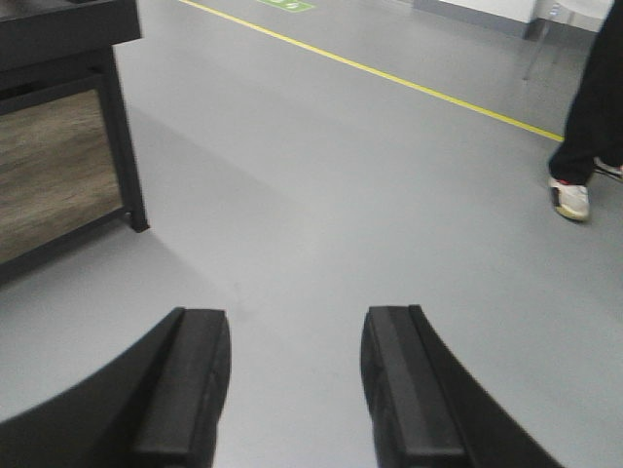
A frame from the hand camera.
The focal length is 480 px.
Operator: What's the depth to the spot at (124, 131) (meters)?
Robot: 1.36 m
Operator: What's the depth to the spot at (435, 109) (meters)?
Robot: 2.49 m
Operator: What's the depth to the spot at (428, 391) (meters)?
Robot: 0.09 m
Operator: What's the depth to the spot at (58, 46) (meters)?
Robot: 1.06 m
